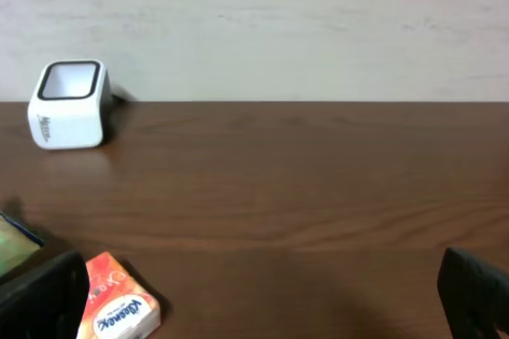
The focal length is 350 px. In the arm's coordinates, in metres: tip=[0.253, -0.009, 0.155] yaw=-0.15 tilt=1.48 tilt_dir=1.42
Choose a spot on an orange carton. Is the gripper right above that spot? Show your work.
Orange carton: pixel (121, 320)
Going straight down, the gripper lands: below the image
Offset right in the image: about -0.091 m
Offset up in the image: about 0.080 m
Image right, in the arm's axes = (cos(yaw), sin(yaw)) = (cos(-0.15), sin(-0.15)) = (0.989, -0.149)
Image up, in the arm's axes = (-sin(yaw), cos(yaw)) = (0.149, 0.989)
Move = offset right * image right + offset up * image up = -0.091 * (0.989, -0.149) + 0.080 * (0.149, 0.989) = (-0.078, 0.093) m
New position = tip + move = (0.253, -0.009) + (-0.078, 0.093) = (0.175, 0.084) m
Length of the move = sqrt((-0.078)^2 + 0.093^2) = 0.121 m
Lined up (within 0.02 m)? 0.121 >= 0.02, so no
